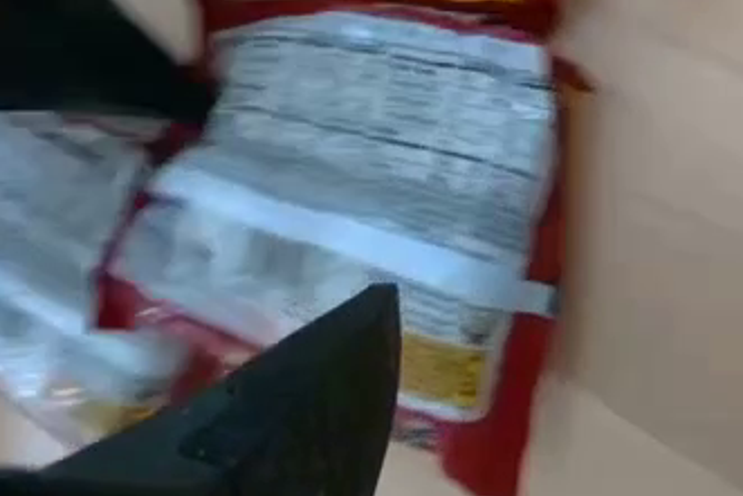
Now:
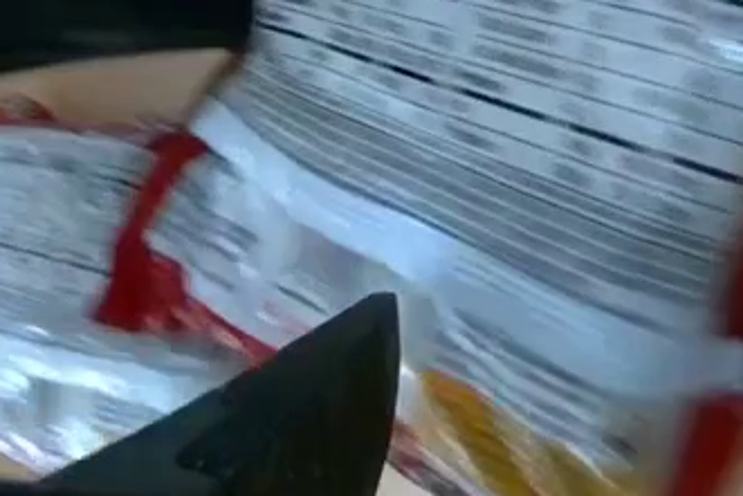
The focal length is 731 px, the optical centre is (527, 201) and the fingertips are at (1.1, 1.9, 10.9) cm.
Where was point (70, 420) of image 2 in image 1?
[34, 345]
